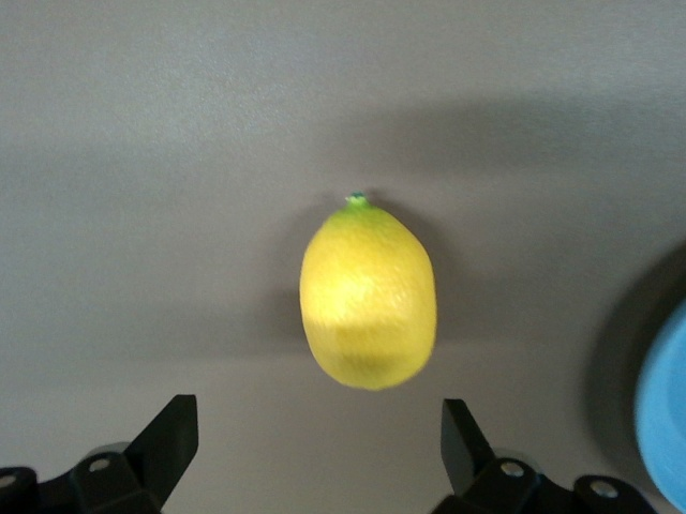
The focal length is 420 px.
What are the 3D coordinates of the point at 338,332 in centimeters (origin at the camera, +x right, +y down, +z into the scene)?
(-0.3, 2.9, 17.2)

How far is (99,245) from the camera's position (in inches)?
9.08

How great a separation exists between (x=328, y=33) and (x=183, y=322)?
174 mm

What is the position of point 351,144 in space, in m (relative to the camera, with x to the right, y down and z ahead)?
(0.002, -0.058, 0.206)

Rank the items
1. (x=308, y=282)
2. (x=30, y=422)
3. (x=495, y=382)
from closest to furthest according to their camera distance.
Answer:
1. (x=308, y=282)
2. (x=495, y=382)
3. (x=30, y=422)

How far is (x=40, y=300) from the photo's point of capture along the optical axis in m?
0.244

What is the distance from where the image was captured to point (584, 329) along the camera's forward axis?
9.07 inches

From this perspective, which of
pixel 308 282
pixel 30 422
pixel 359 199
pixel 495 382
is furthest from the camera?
pixel 30 422

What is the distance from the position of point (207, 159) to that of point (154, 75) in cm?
4.5

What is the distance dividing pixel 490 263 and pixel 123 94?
20.6 cm

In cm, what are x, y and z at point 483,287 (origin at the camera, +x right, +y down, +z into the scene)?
(7.5, 1.4, 22.6)

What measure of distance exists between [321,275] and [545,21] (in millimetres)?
151

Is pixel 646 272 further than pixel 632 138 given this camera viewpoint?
Yes

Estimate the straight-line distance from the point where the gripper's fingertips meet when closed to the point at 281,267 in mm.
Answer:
91

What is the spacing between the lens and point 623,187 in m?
0.205

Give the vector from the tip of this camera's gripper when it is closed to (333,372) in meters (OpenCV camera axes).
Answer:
(0.005, -0.014, 0.019)

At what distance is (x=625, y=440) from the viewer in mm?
253

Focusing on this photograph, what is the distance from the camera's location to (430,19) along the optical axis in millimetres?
186

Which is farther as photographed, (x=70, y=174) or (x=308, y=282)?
(x=70, y=174)

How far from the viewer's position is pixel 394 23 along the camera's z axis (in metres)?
0.187

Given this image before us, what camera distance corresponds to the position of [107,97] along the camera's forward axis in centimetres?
20.5

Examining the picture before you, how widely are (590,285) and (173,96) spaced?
0.237 metres

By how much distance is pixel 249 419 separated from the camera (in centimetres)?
26.4

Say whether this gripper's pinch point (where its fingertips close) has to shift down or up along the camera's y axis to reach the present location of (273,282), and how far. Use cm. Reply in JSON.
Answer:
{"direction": "up", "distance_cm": 5.1}

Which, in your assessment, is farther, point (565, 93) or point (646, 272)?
point (646, 272)

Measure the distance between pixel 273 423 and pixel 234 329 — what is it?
70 mm

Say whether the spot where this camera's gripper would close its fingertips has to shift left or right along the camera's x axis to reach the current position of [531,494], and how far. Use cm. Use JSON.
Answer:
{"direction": "right", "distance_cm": 5.3}
